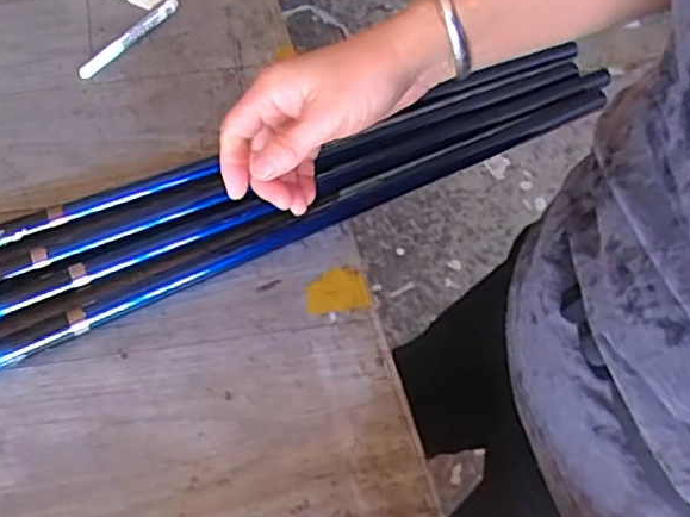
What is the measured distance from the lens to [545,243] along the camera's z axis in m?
0.418

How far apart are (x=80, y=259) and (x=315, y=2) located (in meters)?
1.572

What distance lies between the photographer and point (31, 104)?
536 millimetres

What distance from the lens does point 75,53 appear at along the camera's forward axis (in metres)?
0.565

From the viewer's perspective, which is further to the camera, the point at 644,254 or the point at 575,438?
the point at 575,438

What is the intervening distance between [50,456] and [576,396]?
285mm

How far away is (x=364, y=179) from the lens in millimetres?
529

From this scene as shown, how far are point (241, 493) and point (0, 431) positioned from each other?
14.9 cm

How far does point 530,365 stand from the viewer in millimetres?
404

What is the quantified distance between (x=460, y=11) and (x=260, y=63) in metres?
0.235

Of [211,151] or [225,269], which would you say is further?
[211,151]

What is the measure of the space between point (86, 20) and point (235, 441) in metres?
0.403

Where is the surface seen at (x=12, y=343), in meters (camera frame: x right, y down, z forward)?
(-0.208, 0.055, 0.407)

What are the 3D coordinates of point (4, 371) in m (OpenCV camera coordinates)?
(-0.216, 0.073, 0.411)

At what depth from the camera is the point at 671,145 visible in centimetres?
29.1

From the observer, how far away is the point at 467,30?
415 millimetres

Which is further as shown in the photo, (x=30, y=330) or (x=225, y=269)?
(x=225, y=269)

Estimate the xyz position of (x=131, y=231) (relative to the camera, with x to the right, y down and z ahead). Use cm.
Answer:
(-15.1, -1.8, 46.9)

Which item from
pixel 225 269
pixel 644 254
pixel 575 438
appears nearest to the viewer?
pixel 644 254

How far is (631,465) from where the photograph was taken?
1.154ft

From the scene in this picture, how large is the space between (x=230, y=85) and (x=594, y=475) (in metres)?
0.385

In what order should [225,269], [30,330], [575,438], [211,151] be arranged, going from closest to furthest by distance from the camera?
[575,438] → [30,330] → [225,269] → [211,151]

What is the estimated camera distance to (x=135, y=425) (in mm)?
414
